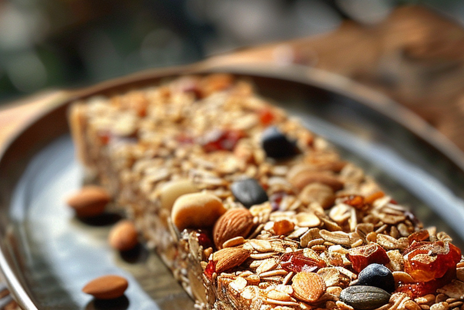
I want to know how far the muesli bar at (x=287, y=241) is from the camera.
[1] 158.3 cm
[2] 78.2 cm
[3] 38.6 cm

3

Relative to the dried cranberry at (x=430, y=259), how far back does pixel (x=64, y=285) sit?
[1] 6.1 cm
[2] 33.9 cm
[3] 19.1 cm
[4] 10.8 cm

1

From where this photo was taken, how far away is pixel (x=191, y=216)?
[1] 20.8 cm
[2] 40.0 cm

2

